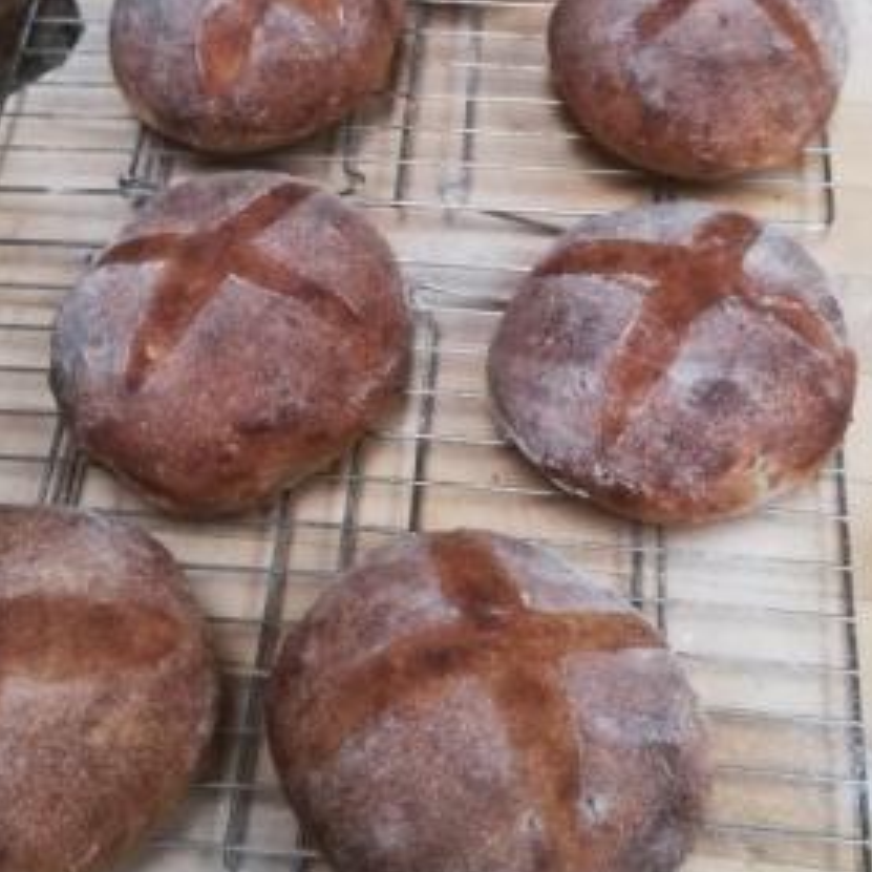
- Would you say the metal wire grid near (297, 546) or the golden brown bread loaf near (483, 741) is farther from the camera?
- That's the metal wire grid.
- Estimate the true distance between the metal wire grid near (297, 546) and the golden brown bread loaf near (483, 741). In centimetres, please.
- That's roughly 14.7 cm.
